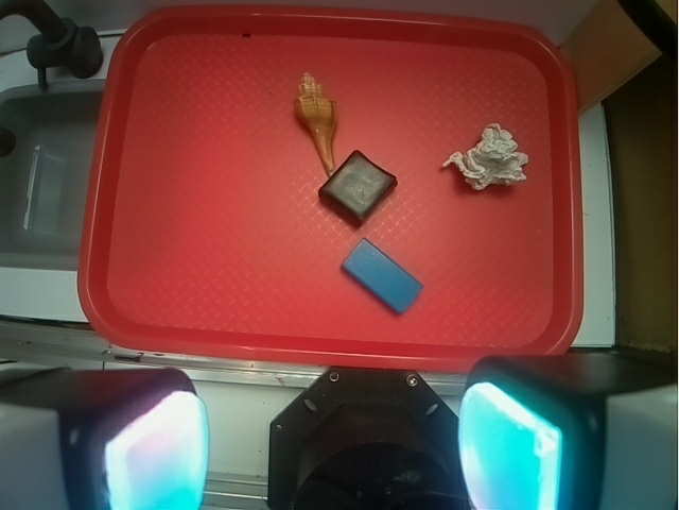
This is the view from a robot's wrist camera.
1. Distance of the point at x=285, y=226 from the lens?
The depth is 30.0 cm.
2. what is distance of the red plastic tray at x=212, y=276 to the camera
It's 29.7 cm away.
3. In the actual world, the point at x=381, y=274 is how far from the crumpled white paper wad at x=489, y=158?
Best guess: 13.2 cm.
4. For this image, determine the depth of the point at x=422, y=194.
30.0 cm.
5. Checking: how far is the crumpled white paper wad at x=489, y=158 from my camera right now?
Approximately 28.5 cm.
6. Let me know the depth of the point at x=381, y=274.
28.6 cm.
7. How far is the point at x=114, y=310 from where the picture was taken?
Its depth is about 29.4 cm.
